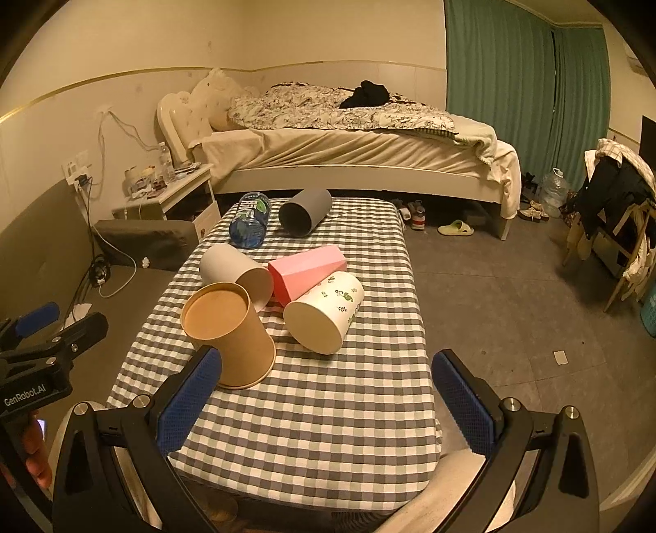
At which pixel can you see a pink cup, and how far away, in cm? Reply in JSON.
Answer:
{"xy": [308, 268], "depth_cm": 30.8}

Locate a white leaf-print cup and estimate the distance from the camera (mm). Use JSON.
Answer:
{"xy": [326, 311], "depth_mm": 240}

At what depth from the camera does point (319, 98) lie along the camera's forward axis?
1.513 meters

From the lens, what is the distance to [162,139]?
114.3cm

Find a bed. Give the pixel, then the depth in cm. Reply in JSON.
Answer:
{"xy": [349, 139], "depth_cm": 114.3}

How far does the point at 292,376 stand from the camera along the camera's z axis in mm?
254

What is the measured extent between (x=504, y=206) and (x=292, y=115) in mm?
1357

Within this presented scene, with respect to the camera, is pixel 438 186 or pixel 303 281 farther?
pixel 438 186

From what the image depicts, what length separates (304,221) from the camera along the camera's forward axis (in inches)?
17.65

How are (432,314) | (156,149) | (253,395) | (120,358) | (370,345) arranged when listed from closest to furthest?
(253,395), (370,345), (120,358), (432,314), (156,149)

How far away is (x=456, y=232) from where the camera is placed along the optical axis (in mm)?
1371

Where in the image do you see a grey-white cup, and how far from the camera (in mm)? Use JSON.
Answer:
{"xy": [237, 268], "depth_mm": 289}

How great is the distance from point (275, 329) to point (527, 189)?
3228 mm

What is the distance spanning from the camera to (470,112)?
2003mm

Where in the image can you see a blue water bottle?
[249, 219]

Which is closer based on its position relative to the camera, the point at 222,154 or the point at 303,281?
the point at 303,281

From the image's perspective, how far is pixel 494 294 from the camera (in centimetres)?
100.1

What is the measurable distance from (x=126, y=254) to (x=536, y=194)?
3.303 meters

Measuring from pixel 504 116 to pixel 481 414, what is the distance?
10.728 ft

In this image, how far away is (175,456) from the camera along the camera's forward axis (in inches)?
6.77

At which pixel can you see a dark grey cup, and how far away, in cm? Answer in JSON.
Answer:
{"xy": [305, 210], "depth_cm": 43.9}

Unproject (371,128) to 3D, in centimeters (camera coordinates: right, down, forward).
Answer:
(22.2, -74.8, 111.6)

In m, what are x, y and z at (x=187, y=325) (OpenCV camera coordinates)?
(-0.131, 0.047, 0.208)
